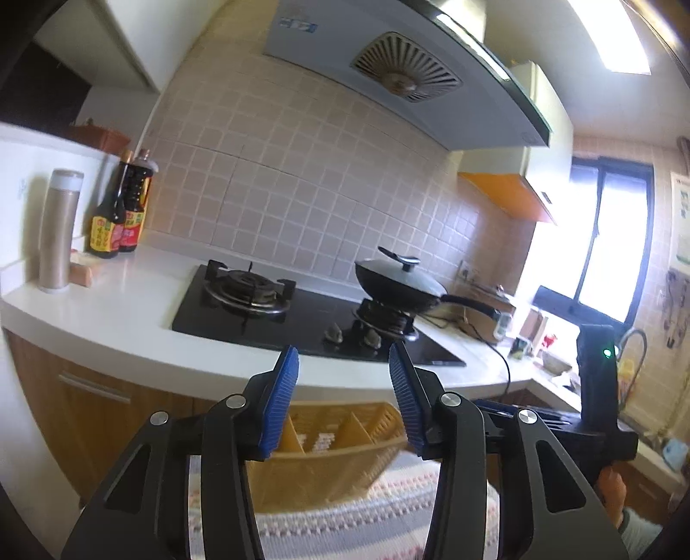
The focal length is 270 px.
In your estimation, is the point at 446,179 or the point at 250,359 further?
the point at 446,179

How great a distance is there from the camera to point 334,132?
83.5cm

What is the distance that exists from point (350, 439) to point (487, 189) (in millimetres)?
1268

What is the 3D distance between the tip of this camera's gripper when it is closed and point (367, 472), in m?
0.231

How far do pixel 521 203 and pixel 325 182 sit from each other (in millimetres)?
949

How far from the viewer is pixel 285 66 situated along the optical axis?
67.7 cm

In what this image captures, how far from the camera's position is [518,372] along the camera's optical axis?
78.1cm

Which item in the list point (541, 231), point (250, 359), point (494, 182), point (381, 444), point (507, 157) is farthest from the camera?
point (541, 231)

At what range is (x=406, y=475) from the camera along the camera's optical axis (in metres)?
0.357

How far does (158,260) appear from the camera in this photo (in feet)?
1.997

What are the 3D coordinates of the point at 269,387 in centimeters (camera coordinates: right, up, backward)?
(-2.9, -3.8, -9.3)

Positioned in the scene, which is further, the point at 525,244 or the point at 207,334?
the point at 525,244

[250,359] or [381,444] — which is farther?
[250,359]

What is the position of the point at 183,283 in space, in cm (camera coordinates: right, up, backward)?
(-37.7, 0.6, -54.1)

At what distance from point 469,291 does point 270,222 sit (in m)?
0.974

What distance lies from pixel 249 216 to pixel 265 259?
16.1 cm

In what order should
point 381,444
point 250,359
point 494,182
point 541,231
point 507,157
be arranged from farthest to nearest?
point 541,231 → point 494,182 → point 507,157 → point 250,359 → point 381,444

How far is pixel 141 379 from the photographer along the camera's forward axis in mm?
265

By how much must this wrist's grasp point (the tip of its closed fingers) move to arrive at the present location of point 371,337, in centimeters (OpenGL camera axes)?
(5.9, -7.9, -45.1)

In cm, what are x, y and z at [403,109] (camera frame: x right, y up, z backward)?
(22.9, 69.6, -85.8)

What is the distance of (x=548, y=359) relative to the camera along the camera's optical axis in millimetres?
977

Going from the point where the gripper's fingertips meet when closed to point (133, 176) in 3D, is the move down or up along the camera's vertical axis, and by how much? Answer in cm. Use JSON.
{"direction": "up", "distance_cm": 33.0}

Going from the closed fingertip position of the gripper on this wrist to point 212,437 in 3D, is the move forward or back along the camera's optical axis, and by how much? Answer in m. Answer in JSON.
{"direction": "back", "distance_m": 0.066}

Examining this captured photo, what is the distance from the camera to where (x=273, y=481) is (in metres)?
0.207

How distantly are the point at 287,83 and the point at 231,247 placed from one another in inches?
24.28

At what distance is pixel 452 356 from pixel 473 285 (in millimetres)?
634

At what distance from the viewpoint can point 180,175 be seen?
0.681m
